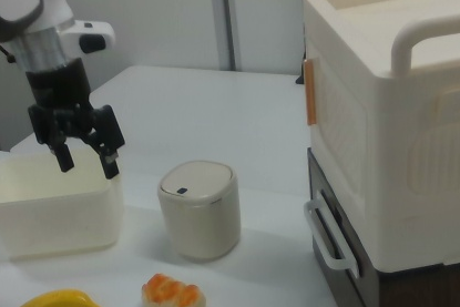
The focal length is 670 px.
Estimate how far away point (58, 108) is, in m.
0.876
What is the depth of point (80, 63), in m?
0.878
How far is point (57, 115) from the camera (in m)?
0.919
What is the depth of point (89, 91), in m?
0.898
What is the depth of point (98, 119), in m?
0.872
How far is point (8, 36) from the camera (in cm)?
76.3
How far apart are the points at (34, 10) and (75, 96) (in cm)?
13.1
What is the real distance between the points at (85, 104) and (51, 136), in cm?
8.6
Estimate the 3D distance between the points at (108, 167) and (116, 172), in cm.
1.4
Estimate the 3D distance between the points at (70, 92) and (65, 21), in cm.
8.9
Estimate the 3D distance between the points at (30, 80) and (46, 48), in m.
0.059
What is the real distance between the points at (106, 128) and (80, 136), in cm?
4.7
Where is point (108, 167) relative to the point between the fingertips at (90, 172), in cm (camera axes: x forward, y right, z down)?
-4.1, 3.2, -0.3
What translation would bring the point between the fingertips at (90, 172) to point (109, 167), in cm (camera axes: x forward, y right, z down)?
-4.2, 3.3, -0.3
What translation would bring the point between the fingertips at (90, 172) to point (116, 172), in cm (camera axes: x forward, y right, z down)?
-3.4, 4.3, 0.2
